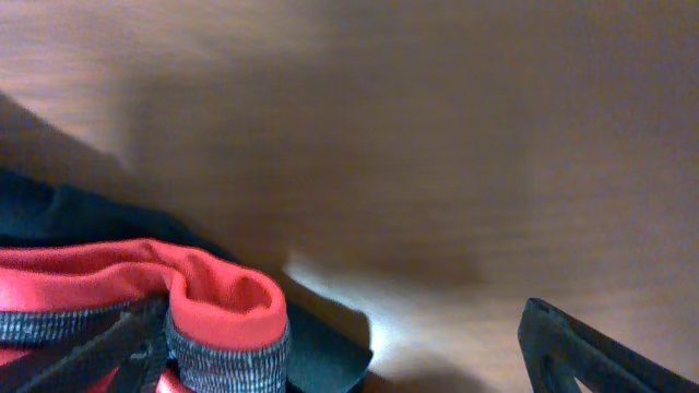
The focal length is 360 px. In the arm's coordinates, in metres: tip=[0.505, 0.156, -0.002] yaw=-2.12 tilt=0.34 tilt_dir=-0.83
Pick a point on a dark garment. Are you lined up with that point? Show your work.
Dark garment: at (61, 216)
Where the gripper would land: (341, 306)
Gap right in the image ~ -0.075 m
Gap up in the image ~ 0.029 m
Image right, in the arm's axes = (cos(yaw), sin(yaw)) = (cos(-2.12), sin(-2.12)) = (-0.522, -0.853)
Image up, in the arm's axes = (-sin(yaw), cos(yaw)) = (0.853, -0.522)
Move = gap right * image right + gap up * image up = -0.075 * (-0.522, -0.853) + 0.029 * (0.853, -0.522) = (0.064, 0.049) m
Goal = tip + move = (0.505, 0.156) + (0.064, 0.049) = (0.569, 0.205) m
Length of the move = sqrt(0.064**2 + 0.049**2) = 0.081 m
Lined up (within 0.02 m)? 0.081 >= 0.02, so no
